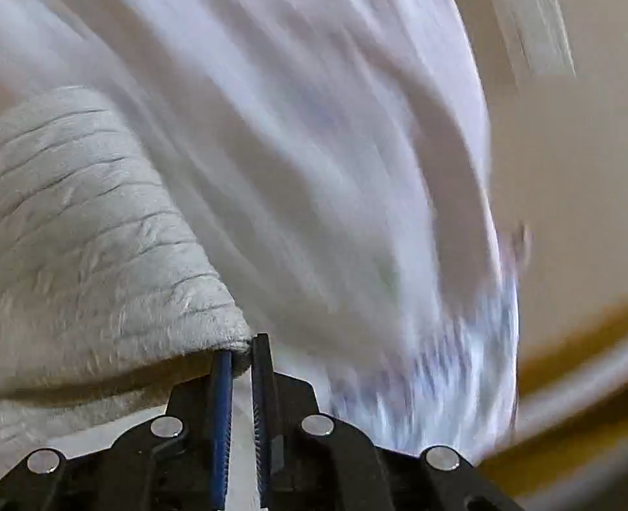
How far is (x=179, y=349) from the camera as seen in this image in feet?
0.332

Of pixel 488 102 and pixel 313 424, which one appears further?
pixel 488 102

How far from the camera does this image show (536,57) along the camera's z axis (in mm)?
344

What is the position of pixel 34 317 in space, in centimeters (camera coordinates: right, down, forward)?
(-7.6, 1.8, 9.1)

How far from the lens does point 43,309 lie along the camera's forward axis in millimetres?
92

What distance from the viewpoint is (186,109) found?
6.74 inches

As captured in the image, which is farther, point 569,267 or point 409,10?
point 569,267

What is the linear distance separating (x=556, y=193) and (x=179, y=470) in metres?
0.524

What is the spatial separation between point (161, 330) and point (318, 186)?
0.129 meters

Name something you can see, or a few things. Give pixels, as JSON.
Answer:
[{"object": "grey knit sweater", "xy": [37, 241]}]

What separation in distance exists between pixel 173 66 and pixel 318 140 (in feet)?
0.260

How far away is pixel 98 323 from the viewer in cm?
9.5

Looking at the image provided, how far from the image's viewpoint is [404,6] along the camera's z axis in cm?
18.1

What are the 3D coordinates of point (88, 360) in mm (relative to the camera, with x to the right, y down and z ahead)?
(-60, 29, 94)

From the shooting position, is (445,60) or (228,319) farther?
(445,60)

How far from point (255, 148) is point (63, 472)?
16.3 cm

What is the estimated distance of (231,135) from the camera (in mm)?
182

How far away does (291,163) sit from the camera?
7.75 inches
